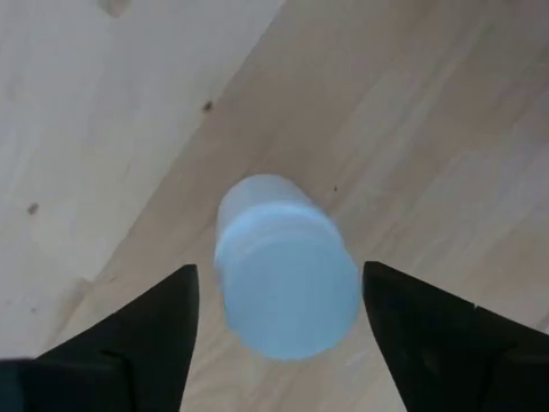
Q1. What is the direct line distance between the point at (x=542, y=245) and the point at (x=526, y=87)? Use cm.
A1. 7.4

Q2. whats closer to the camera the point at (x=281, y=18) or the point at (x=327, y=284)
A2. point at (x=327, y=284)

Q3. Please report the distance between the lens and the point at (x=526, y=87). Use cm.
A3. 16.1

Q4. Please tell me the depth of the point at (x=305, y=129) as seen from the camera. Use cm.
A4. 15.3

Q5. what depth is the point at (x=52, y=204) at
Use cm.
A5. 14.7

